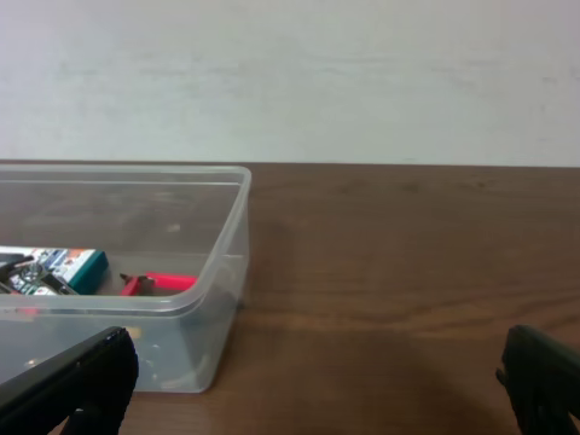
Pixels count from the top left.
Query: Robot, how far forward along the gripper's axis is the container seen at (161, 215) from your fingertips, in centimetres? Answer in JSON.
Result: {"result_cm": 29.8}
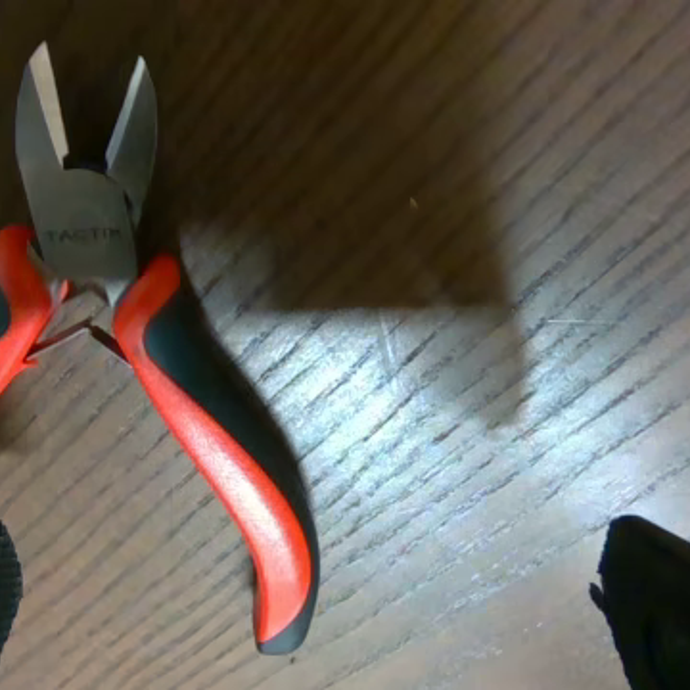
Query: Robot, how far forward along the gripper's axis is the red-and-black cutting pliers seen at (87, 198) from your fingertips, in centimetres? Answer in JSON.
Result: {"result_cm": 0.9}
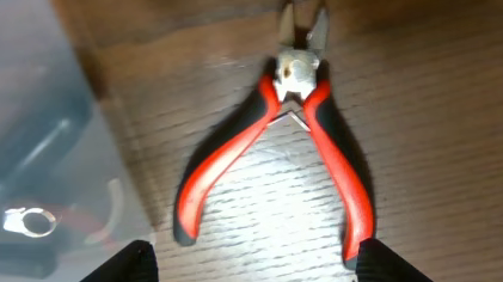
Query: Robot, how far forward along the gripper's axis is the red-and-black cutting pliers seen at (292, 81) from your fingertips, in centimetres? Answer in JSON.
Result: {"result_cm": 6.0}
